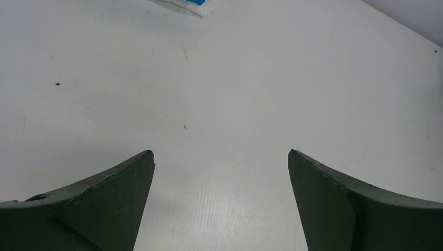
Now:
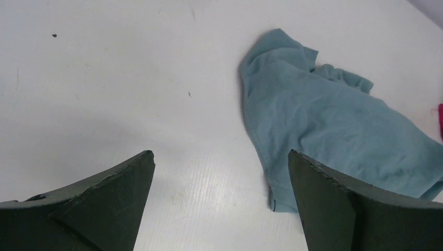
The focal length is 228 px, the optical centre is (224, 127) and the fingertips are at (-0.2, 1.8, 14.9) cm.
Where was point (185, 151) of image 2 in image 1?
[184, 183]
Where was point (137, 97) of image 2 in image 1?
[135, 133]
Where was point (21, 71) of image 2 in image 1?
[27, 119]
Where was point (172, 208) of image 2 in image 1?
[173, 243]
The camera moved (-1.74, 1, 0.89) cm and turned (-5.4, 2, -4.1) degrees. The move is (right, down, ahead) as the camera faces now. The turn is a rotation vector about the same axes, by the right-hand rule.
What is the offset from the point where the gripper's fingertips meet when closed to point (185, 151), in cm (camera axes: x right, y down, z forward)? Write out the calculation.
In image 1: (184, 183)
Lens distortion: small
With the camera's turn undone = (184, 183) rotated by (5.4, -2, 4.1) degrees = (173, 158)
Disparity in x = 173 - 185 = -12 px
Pixels from centre = 173 - 224 = -51 px
Depth = (focal length * move right - pixels from centre * move ahead) / disparity = (228 * (-1.74) - (-51) * 0.89) / (-12) = (-396.72 - (-45.39)) / (-12) = -351.33 / (-12) = 29.3 cm
Right of the camera = (x - centre x) * depth / focal length = (185 - 224) * 29.3 / 228 = -5.0 cm
Down from the camera = (y - centre y) * depth / focal length = (151 - 127) * 29.3 / 228 = 3.1 cm
Offset = (right, down, depth) - fingertips = (-5.0, 3.1, 29.3) - (-0.2, 1.8, 14.9) = (-4.8, 1.3, 14.4) cm
Between the fingers? no
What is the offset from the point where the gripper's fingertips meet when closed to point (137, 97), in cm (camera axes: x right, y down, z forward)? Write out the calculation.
In image 1: (135, 133)
Lens distortion: small
With the camera's turn undone = (135, 133) rotated by (5.4, -2, 4.1) degrees = (126, 105)
Disparity in x = 126 - 137 = -11 px
Pixels from centre = 126 - 224 = -98 px
Depth = (focal length * move right - pixels from centre * move ahead) / disparity = (228 * (-1.74) - (-98) * 0.89) / (-11) = (-396.72 - (-87.22)) / (-11) = -309.5 / (-11) = 28.1 cm
Right of the camera ≈ -10.9 cm
Down from the camera ≈ -3.8 cm
Offset = (right, down, depth) - fingertips = (-10.9, -3.8, 28.1) - (-0.2, 1.8, 14.9) = (-10.7, -5.6, 13.2) cm
Between the fingers? no
